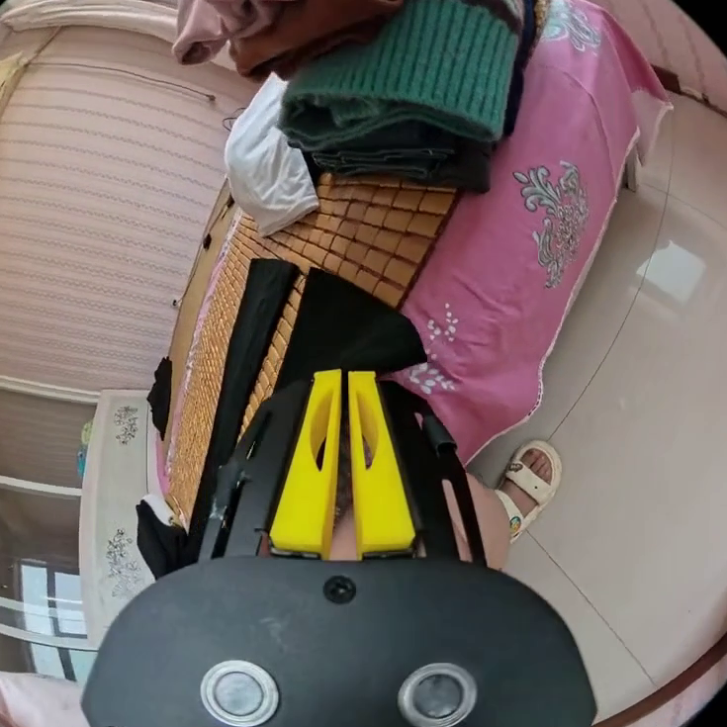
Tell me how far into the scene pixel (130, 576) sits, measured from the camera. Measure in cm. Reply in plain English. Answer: Pixel (130, 576) is at a depth of 78.7 centimeters.
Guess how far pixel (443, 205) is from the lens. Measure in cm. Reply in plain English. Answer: In camera coordinates, pixel (443, 205) has a depth of 20.7 centimeters.
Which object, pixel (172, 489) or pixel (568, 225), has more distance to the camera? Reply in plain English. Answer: For pixel (172, 489) versus pixel (568, 225), the deeper object is pixel (172, 489).
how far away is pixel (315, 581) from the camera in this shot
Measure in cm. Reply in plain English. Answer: Pixel (315, 581) appears at a camera distance of 4.3 centimeters.
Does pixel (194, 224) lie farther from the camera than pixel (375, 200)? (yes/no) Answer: Yes.
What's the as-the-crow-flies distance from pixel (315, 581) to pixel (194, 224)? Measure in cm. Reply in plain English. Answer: The vector from pixel (315, 581) to pixel (194, 224) has a length of 203.8 centimeters.
